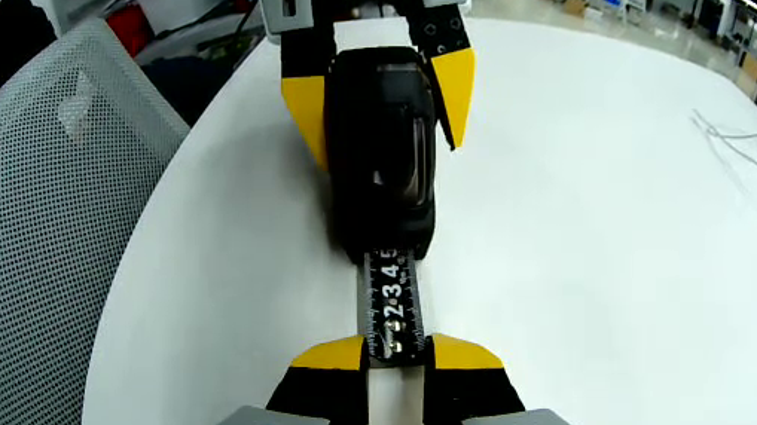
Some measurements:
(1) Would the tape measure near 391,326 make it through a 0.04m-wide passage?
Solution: yes
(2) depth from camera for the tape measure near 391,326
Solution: about 117mm
